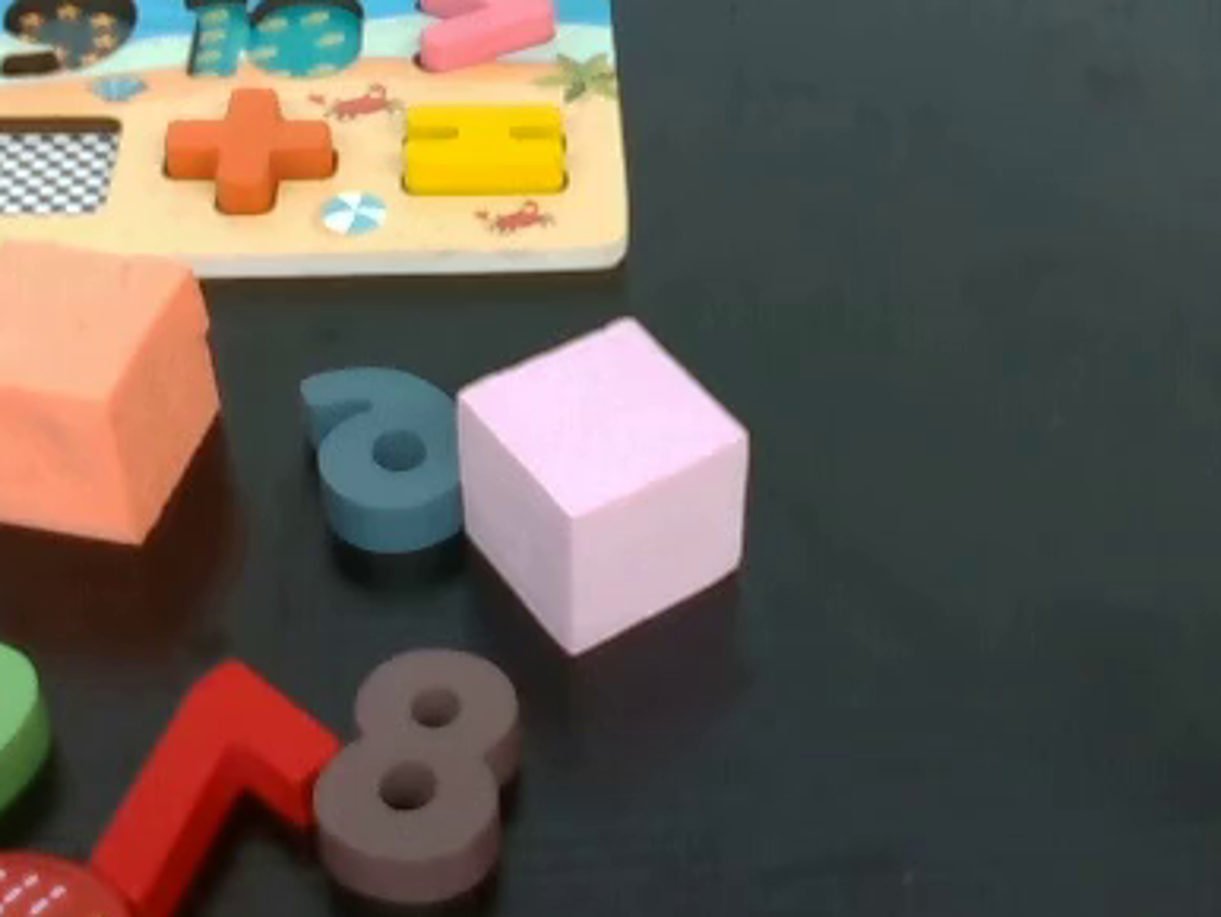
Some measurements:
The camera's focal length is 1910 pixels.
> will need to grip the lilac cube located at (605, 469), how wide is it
My estimate is 5.4 cm.
